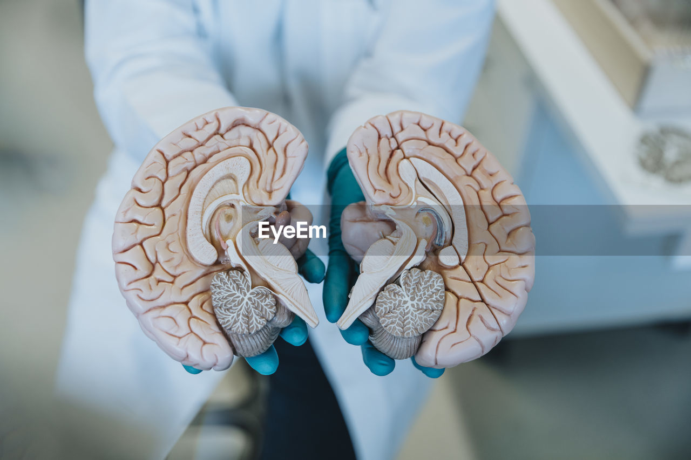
The camera sees the brain model half located at [214, 238] at a depth of 40 cm.
Going straight from the teal latex glove located at [350, 270] to the brain model half located at [214, 238] covers 9 cm.
The teal latex glove located at [350, 270] appears at a camera distance of 45 cm.
Edge to edge, the brain model half located at [214, 238] spans 15 cm.
